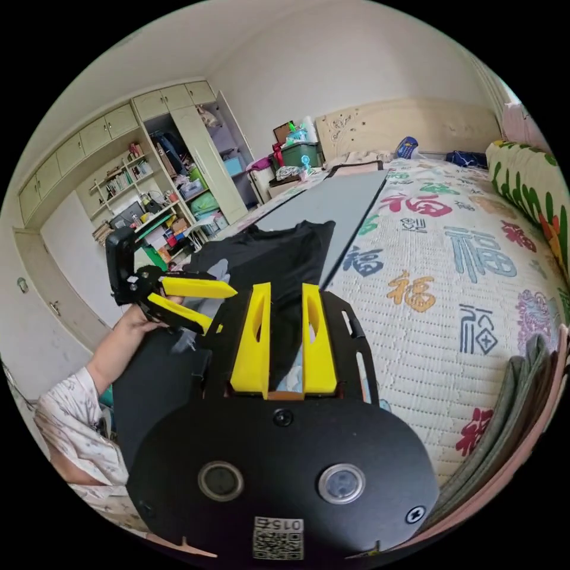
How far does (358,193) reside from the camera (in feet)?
2.223

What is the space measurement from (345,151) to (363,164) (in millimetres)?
707

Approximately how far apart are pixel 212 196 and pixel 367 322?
336.1 centimetres

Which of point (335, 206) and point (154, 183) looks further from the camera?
point (154, 183)

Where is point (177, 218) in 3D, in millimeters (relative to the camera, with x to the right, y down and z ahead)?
(-1980, -1365, 2547)

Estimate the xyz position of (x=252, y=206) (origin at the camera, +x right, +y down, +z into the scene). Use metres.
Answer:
(-0.722, -1.870, 3.337)

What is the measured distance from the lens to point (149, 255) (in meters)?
2.274

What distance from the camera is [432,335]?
0.180 metres

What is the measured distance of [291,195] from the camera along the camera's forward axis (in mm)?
1198

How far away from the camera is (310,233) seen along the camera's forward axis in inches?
19.00

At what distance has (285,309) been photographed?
12.21 inches

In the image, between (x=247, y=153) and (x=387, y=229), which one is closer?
(x=387, y=229)

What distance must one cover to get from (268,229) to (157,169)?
3142 millimetres

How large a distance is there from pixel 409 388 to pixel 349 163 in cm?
207.6

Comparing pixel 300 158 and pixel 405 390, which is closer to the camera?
pixel 405 390

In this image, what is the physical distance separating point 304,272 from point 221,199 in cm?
317.9

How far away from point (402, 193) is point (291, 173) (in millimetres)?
1862

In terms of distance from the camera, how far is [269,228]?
71.4 cm

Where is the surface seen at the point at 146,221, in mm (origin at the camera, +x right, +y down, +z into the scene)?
(-2291, -1175, 2058)

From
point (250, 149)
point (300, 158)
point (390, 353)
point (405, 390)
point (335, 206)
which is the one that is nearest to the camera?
point (405, 390)

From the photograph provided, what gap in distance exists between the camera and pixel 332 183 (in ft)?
3.423

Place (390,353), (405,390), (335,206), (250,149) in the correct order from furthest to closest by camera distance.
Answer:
(250,149)
(335,206)
(390,353)
(405,390)

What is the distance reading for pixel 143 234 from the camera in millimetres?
2080
